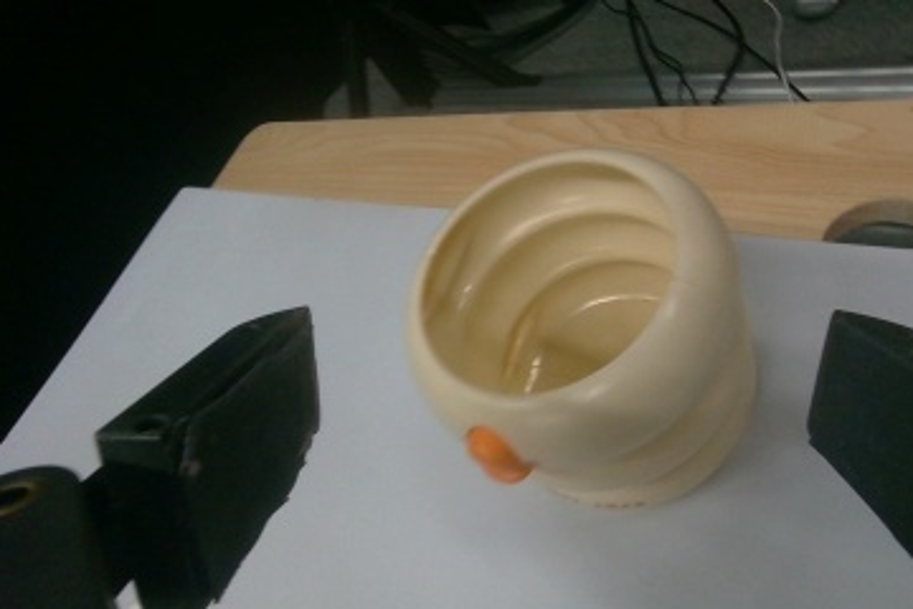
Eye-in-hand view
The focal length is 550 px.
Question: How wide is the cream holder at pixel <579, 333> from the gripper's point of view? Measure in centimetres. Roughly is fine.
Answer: Maybe 9 centimetres.

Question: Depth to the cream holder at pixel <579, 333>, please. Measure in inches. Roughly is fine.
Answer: I'd say 9 inches.

